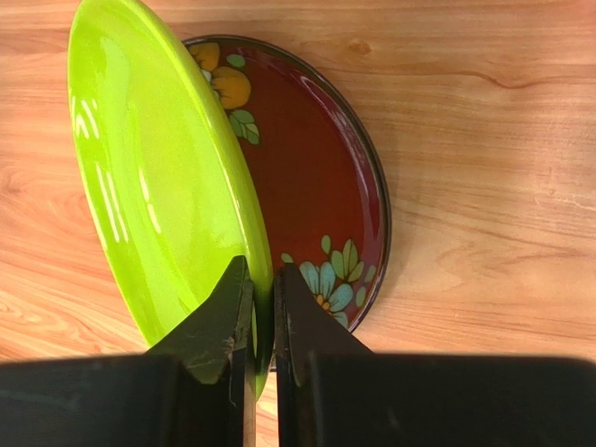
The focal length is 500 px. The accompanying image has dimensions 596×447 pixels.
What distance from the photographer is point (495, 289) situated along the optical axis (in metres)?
0.210

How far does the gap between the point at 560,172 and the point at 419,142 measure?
0.173ft

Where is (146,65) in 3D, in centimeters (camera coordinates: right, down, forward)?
(-5.3, -5.6, 17.1)

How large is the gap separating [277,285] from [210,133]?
41mm

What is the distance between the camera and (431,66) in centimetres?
19.8

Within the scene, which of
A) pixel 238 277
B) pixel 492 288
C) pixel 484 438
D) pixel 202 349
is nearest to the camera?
pixel 484 438

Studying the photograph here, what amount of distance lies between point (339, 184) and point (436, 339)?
8.3cm

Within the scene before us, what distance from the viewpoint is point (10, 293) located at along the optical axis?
34.5cm

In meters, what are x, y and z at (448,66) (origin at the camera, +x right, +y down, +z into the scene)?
(0.058, -0.061, 0.196)

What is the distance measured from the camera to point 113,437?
3.1 centimetres

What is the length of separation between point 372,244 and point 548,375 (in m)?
0.179

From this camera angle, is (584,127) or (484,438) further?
(584,127)

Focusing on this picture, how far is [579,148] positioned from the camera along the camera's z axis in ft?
0.609

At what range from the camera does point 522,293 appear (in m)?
0.206

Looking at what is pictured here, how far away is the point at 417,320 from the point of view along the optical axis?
0.744ft

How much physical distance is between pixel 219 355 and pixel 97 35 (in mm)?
150

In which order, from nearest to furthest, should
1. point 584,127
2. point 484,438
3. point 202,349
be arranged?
point 484,438 < point 202,349 < point 584,127

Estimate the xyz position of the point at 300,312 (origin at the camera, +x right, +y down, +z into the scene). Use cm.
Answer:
(0.0, 1.8, 10.1)

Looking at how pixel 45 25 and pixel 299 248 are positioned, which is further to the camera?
pixel 45 25

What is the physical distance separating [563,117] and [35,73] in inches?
10.89

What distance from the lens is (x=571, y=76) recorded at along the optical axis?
0.181 m

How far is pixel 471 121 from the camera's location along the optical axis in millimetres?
198

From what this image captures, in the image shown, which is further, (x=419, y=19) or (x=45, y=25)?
(x=45, y=25)
